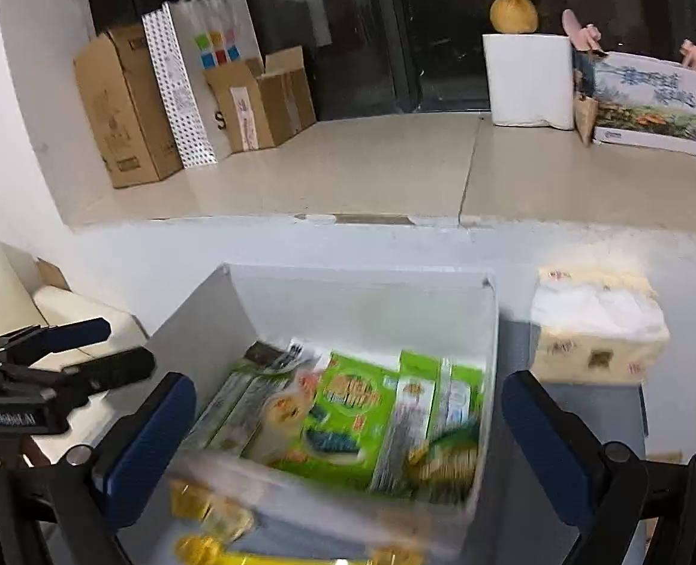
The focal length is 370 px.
Let me check the distance from the point at (522, 421) to the point at (121, 473). Give it in centimeters. Number only.
10.6
Tell me the distance from the viewpoint to the point at (569, 496). Give it in centimeters. Number only.
6.4
Tell me how far into the scene the point at (522, 421) sits, measured from the camera. Give it in centimeters. Number only.
9.4
The point at (198, 498) or the point at (581, 118), which one's closer?
point at (198, 498)
Measured from the camera, is the point at (197, 318) farther than the point at (444, 280)? Yes or no?
yes
For this image, determine the depth of the point at (121, 473). Give it in centimeters. Number only.
6.4
